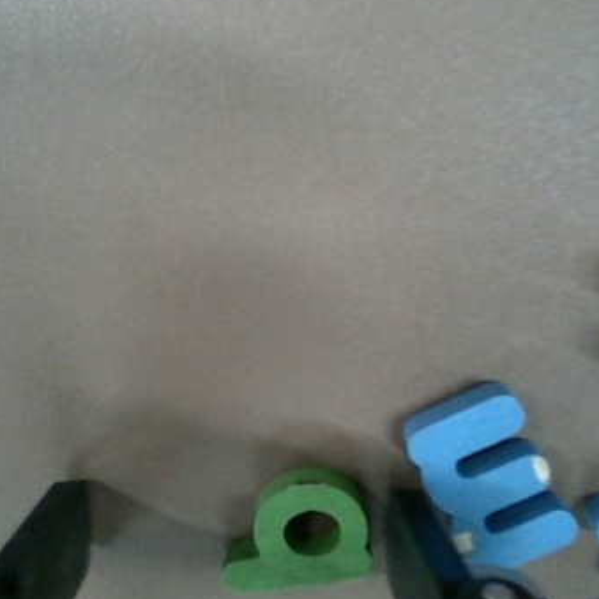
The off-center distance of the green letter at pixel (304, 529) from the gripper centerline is 0.016 m right.
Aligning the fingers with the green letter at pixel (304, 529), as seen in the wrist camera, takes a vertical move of 0.009 m up.
